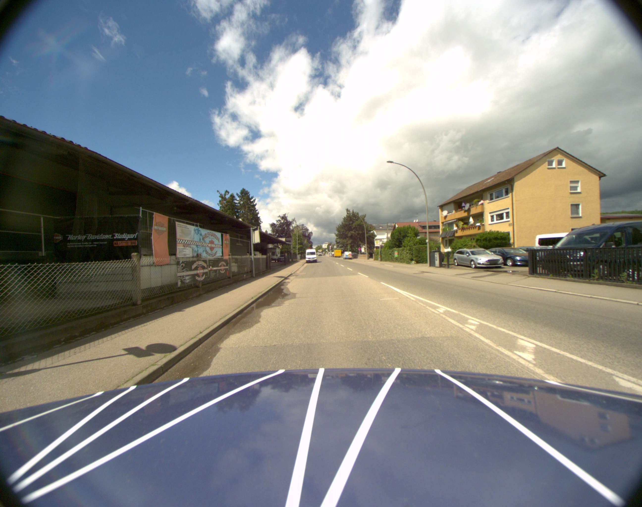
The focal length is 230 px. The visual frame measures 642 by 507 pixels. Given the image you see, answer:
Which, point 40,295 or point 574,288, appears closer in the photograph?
point 40,295

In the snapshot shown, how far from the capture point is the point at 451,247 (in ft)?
110

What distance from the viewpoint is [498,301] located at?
7.21 meters

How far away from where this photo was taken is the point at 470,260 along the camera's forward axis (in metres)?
17.3

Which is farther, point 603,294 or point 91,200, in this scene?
point 91,200

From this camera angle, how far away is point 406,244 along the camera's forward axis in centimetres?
2605

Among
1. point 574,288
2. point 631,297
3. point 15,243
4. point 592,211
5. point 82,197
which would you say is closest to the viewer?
point 631,297

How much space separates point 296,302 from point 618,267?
11465 millimetres

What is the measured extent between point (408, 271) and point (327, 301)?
1247cm

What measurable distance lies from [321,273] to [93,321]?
15.5 meters

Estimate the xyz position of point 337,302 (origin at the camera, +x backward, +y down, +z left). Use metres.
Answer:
(-7.63, 1.58, -0.53)

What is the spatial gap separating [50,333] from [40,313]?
2.67m

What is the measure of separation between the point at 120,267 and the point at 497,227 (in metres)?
35.0

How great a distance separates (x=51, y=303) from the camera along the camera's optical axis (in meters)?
6.88

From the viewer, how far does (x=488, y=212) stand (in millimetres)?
29100

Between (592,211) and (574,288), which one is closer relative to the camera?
(574,288)

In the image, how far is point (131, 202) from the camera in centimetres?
1172

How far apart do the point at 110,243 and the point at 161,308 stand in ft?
8.80

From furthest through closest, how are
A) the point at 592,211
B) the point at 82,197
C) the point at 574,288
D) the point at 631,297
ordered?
1. the point at 592,211
2. the point at 82,197
3. the point at 574,288
4. the point at 631,297

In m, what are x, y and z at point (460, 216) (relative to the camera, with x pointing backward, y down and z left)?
(-34.01, -5.86, -20.90)

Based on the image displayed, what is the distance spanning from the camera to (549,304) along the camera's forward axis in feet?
22.0

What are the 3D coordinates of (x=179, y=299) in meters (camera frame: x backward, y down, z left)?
(-7.09, 1.37, 4.49)

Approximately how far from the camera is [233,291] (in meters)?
10.1
